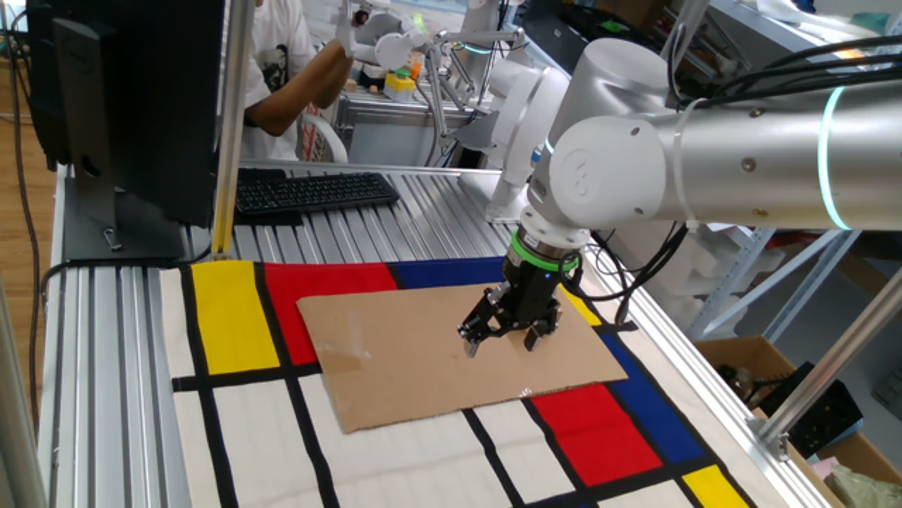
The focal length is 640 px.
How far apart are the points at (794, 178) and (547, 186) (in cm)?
33.3
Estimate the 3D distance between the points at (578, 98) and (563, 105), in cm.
3.0
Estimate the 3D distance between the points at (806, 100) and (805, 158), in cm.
4.2
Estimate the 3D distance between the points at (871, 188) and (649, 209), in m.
0.159
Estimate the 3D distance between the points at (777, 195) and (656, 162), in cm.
9.4
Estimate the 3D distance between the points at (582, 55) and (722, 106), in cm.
22.7
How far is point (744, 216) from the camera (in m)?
0.464
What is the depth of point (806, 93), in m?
0.427
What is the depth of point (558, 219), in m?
0.737
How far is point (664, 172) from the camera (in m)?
0.491
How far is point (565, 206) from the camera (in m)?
0.571
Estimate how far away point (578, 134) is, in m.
0.548
